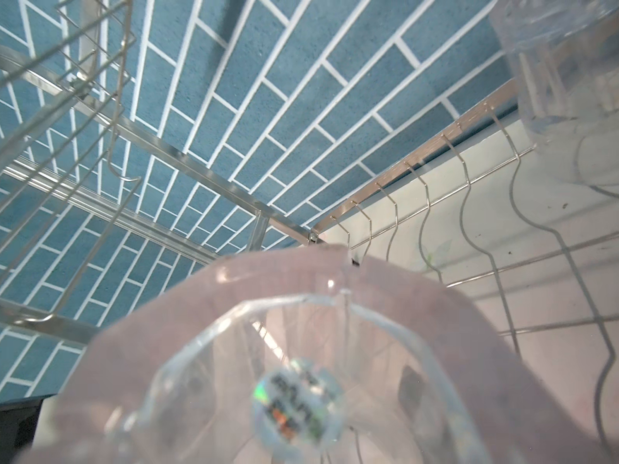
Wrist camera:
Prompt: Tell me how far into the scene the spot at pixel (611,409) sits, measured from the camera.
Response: I'd estimate 13.7 cm.

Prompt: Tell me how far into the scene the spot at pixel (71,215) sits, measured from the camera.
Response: I'd estimate 57.0 cm.

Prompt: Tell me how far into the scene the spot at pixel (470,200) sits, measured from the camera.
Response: I'd estimate 26.5 cm.

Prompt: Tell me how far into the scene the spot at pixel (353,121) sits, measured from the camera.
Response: I'd estimate 34.0 cm.

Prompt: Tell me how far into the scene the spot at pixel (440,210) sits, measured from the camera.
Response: I'd estimate 28.7 cm.

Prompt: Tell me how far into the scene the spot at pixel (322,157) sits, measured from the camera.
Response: I'd estimate 39.5 cm.

